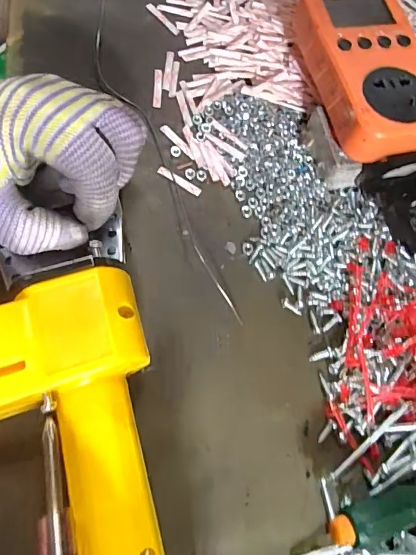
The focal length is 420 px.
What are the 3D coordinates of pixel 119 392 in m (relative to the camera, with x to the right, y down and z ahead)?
(-0.041, 0.050, 0.213)

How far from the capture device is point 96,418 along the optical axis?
0.670ft

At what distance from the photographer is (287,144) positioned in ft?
0.924

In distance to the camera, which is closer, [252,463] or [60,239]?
[60,239]

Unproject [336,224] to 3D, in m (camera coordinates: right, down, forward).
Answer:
(0.082, -0.036, 0.268)

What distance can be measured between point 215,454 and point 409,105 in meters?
0.221

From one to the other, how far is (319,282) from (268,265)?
0.109ft

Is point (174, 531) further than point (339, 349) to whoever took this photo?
No

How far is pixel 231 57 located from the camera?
0.962 ft

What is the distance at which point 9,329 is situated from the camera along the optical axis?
202 mm

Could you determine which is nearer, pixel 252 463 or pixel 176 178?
pixel 252 463

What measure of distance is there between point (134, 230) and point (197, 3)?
19.9 centimetres

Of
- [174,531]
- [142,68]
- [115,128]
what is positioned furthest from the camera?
[142,68]

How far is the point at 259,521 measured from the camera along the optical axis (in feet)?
0.803

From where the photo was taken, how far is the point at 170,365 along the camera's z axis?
0.843 ft

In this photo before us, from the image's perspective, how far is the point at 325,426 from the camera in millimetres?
256

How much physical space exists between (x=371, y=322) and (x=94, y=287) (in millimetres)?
164

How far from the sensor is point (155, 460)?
24.5 cm

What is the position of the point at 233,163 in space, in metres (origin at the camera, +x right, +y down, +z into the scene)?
(0.018, -0.079, 0.279)

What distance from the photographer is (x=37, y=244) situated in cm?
21.1

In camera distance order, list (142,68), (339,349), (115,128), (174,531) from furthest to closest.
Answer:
(142,68) → (339,349) → (174,531) → (115,128)

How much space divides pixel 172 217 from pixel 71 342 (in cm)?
10.4

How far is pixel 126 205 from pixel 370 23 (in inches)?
7.81
